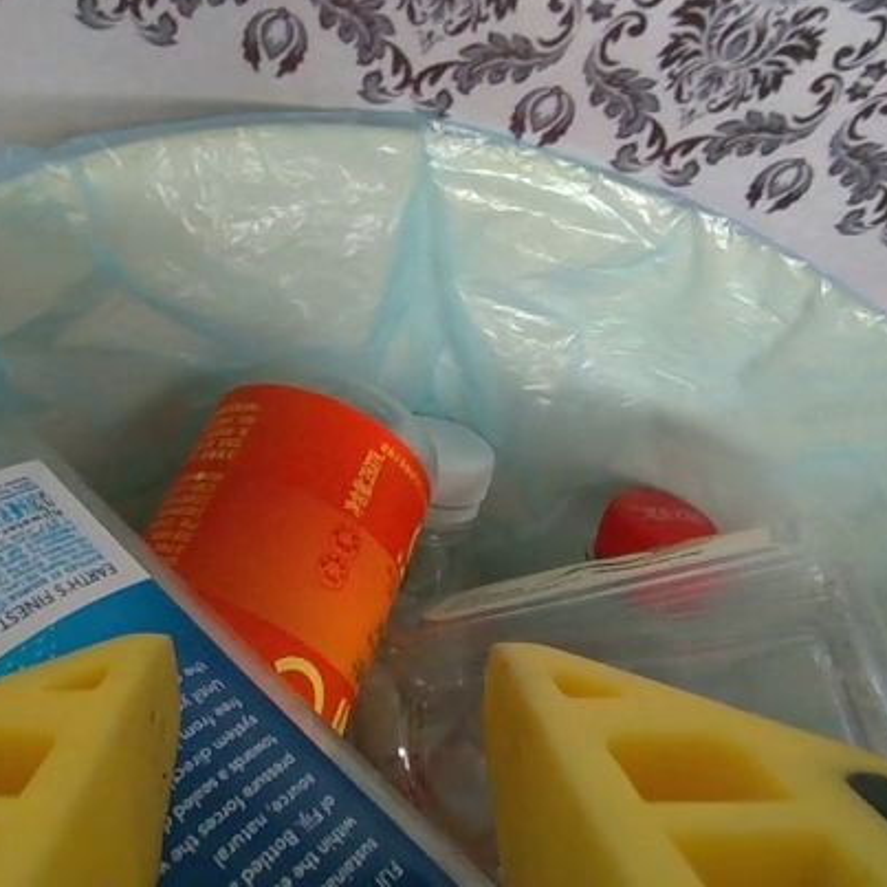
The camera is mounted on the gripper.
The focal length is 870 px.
Sorting the red cap at pixel (652, 518) and the orange-labelled bottle at pixel (296, 516) by pixel x in ascending order, which comes first, the orange-labelled bottle at pixel (296, 516) or the red cap at pixel (652, 518)?
Answer:
the orange-labelled bottle
If the robot grabbed the red cap at pixel (652, 518) when it meant to grab the orange-labelled bottle at pixel (296, 516), did it err to the right or left?
Answer:
right
